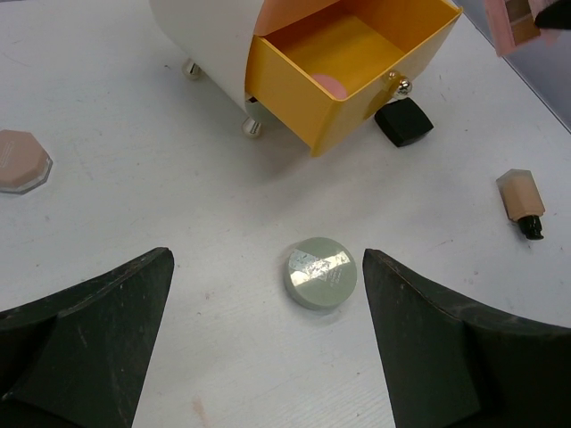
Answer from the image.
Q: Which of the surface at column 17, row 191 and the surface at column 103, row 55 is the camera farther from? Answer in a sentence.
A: From the camera's viewpoint, the farther of the surface at column 17, row 191 and the surface at column 103, row 55 is the surface at column 103, row 55.
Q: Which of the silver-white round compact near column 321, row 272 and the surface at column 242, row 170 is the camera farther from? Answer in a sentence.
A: From the camera's viewpoint, the farther of the silver-white round compact near column 321, row 272 and the surface at column 242, row 170 is the surface at column 242, row 170.
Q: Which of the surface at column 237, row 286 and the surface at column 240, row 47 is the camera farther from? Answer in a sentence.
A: From the camera's viewpoint, the farther of the surface at column 237, row 286 and the surface at column 240, row 47 is the surface at column 237, row 286.
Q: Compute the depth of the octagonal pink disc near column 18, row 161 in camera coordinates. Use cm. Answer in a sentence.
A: In this image, the depth of the octagonal pink disc near column 18, row 161 is roughly 36.5 centimetres.
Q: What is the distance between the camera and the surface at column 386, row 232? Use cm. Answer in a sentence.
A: The surface at column 386, row 232 sits 43.9 centimetres from the camera.
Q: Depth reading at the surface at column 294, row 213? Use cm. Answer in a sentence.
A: From where the picture was taken, the surface at column 294, row 213 is about 42.8 centimetres away.
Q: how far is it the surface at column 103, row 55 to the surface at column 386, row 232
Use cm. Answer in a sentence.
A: The Euclidean distance from the surface at column 103, row 55 to the surface at column 386, row 232 measures 45.0 centimetres.
